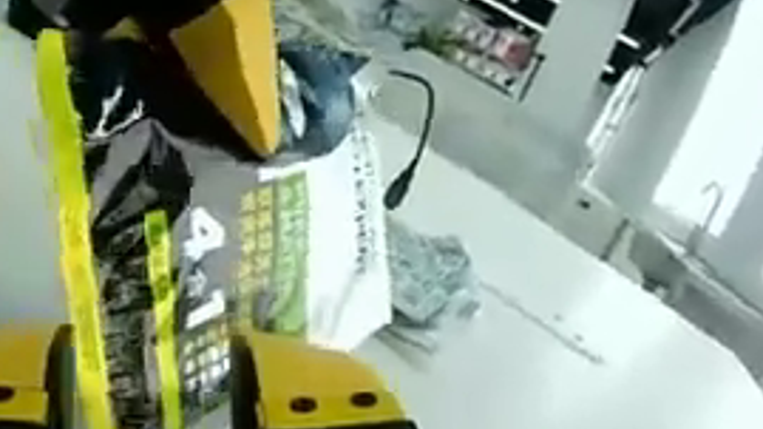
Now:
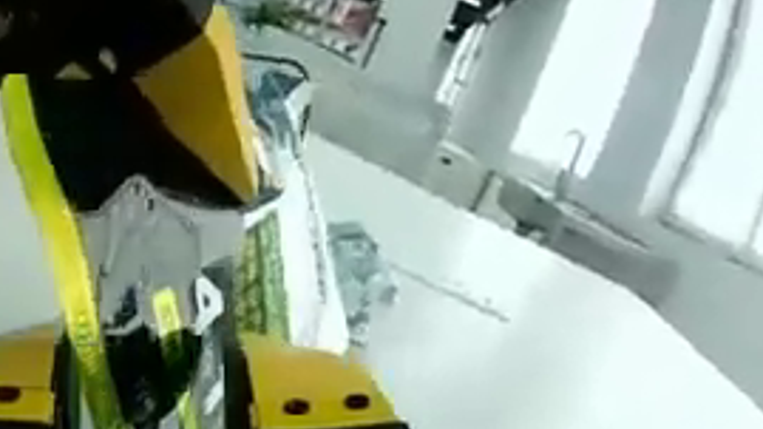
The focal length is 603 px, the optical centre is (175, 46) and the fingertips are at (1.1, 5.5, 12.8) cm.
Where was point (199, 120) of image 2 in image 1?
[220, 76]
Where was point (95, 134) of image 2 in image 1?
[134, 83]
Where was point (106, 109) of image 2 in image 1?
[146, 60]
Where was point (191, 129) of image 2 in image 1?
[214, 83]
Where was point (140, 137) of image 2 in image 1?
[173, 88]
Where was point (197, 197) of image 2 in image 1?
[220, 149]
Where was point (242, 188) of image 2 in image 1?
[257, 143]
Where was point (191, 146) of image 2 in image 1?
[213, 99]
